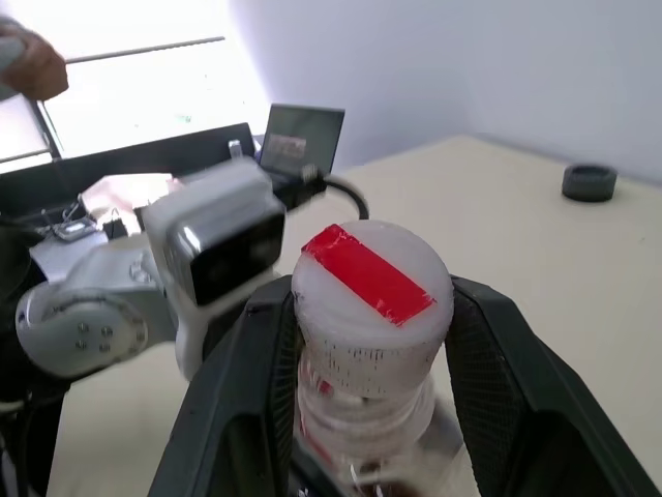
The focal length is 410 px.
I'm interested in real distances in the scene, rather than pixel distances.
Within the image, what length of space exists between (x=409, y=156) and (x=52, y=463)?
704mm

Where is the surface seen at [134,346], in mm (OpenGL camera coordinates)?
(-108, -56, -230)

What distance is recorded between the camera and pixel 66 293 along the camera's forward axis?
21.5 cm

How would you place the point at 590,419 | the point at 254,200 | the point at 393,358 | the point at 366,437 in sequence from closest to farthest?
the point at 590,419, the point at 393,358, the point at 366,437, the point at 254,200

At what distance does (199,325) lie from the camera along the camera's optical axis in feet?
0.543

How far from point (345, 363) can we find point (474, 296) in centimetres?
2.9

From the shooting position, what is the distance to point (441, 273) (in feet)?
0.286

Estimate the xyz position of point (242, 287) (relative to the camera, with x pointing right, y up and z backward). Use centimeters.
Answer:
(-3.4, -1.6, -16.6)

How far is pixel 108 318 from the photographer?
217mm

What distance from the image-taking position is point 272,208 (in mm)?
148

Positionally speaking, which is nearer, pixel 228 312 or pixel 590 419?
pixel 590 419

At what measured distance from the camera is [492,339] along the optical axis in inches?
2.72

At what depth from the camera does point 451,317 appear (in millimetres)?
83

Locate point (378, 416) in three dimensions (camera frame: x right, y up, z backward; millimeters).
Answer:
(13, -43, -104)

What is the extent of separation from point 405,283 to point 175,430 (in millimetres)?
49

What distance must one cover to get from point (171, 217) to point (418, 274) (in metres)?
0.088

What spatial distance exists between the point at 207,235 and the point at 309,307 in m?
0.066

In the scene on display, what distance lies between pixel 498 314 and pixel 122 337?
0.210 meters

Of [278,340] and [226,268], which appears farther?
[226,268]

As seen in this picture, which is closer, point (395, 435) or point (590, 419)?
point (590, 419)

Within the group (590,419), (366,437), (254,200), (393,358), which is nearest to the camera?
(590,419)

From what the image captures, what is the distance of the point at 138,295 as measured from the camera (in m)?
0.214

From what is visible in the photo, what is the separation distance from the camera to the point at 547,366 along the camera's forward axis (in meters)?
0.064
